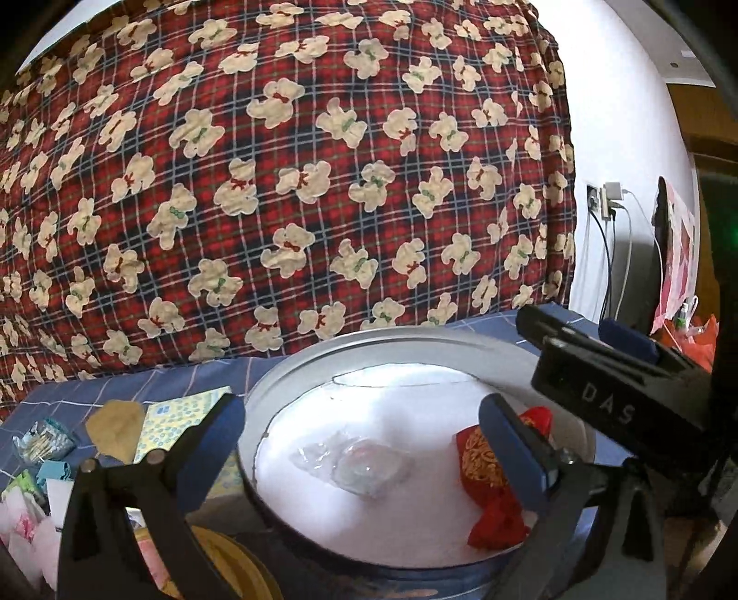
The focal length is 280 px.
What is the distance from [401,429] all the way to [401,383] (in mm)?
72

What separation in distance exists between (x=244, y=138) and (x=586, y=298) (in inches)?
34.40

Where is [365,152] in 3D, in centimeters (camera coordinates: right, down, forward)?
(0.6, -22.9, 34.8)

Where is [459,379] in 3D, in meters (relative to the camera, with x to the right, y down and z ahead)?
(0.114, 0.073, 0.308)

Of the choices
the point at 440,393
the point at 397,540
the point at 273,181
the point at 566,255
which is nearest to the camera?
the point at 397,540

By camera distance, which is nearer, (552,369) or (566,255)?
(552,369)

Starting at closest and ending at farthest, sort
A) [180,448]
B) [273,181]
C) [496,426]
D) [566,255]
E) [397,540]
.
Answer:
[180,448]
[496,426]
[397,540]
[273,181]
[566,255]

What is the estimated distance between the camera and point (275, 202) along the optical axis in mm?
334

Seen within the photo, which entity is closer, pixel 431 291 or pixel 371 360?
pixel 371 360

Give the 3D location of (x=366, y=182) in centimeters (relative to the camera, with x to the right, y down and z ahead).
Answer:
(0.8, -18.7, 36.5)

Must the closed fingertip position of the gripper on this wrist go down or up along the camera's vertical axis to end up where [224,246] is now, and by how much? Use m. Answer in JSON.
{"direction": "up", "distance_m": 0.125}

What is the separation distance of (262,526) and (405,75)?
57.0 centimetres

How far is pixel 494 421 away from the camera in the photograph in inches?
3.68

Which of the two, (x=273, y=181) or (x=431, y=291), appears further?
(x=431, y=291)

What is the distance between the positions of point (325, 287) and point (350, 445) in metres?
0.250

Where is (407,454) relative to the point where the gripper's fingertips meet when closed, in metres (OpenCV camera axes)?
(0.037, 0.076, 0.074)

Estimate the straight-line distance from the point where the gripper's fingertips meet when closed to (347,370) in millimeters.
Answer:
196

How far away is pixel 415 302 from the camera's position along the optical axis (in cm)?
46.2

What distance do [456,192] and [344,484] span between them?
1.428 feet

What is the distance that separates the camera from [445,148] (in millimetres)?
386

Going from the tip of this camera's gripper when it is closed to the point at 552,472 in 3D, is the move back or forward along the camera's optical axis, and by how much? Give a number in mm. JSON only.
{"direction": "back", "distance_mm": 74}

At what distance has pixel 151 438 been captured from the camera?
0.163 meters

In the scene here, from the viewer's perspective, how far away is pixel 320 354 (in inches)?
11.75

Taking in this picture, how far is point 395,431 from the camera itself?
246 mm

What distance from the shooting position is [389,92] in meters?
0.325

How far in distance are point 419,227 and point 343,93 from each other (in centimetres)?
23.9

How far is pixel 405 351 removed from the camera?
0.329 meters
